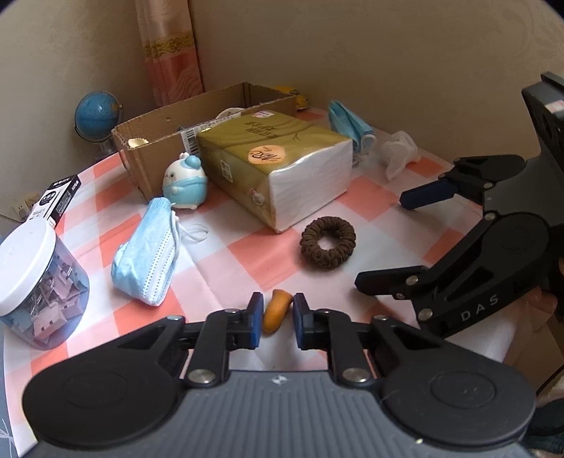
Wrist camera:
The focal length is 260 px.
### What width must the gripper clear to close on the dark brown hair scrunchie at <335, 226>? Measure in m. Leave out the unit.
0.040

### In three-dimensional space, how far apart are the blue face mask at <343, 121> and the dark brown hair scrunchie at <335, 226>? Measure in m. Leave out the unit.
0.153

### Of the olive-yellow tissue pack at <282, 166> and the blue face mask at <343, 121>, which one is farther from the camera?
blue face mask

### Give me the direct distance from the white tissue at <398, 152> to the olive-yellow tissue pack at <282, 166>. Measure in m. Leave out the unit.
0.138

